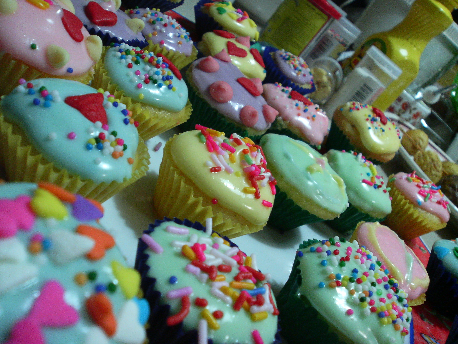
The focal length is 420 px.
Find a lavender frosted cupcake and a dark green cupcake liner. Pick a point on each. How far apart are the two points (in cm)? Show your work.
Lavender frosted cupcake: pixel (166, 35), depth ≈ 30.4 cm
Dark green cupcake liner: pixel (210, 117), depth ≈ 28.4 cm
Offset in the image plane ≈ 7.0 cm
Depth offset = 30.4 - 28.4 = 2.0 cm
Straight-line distance = sqrt(offset in the image plane^2 + depth offset^2) = sqrt(7.0^2 + 2.0^2) = 7.3 cm
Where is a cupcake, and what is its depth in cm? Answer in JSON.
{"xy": [215, 182], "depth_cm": 21.4}
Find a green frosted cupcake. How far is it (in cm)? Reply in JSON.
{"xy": [302, 183], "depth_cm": 25.9}
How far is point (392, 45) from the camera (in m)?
0.45
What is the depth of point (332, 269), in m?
0.22
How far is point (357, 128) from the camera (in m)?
0.37
